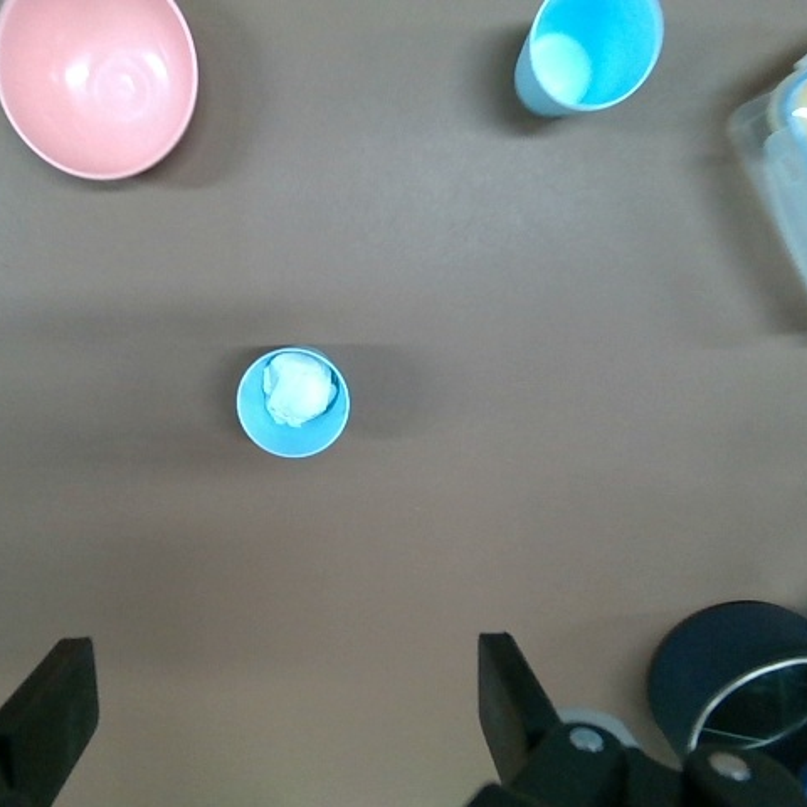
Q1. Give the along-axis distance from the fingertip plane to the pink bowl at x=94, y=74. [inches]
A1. Projected onto the approach axis, the distance from the fingertips to the pink bowl at x=94, y=74 comes to 12.9 inches.

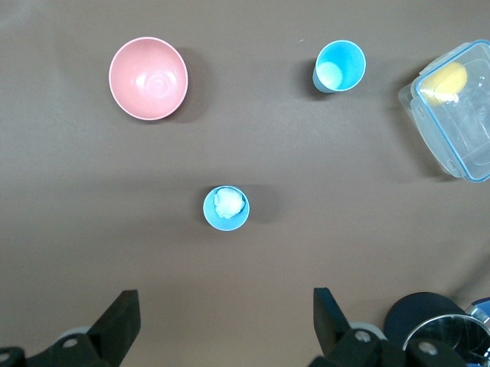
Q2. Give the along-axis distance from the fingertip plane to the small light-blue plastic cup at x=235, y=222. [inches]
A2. Projected onto the approach axis, the distance from the fingertips to the small light-blue plastic cup at x=235, y=222 comes to 14.3 inches.

